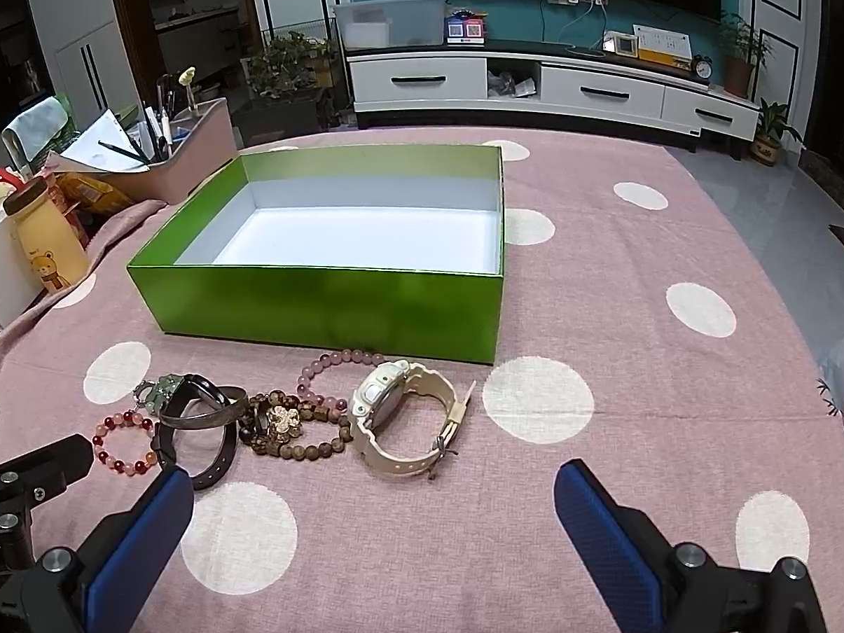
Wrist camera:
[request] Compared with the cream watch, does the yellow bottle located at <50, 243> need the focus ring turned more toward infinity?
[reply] Yes.
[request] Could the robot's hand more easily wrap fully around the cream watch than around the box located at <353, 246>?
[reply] Yes.
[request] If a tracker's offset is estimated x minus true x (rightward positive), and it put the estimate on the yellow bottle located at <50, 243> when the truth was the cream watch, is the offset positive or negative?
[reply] Negative.
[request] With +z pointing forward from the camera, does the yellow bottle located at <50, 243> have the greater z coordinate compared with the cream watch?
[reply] Yes.
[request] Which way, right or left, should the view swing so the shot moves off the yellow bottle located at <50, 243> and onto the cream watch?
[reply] Right.
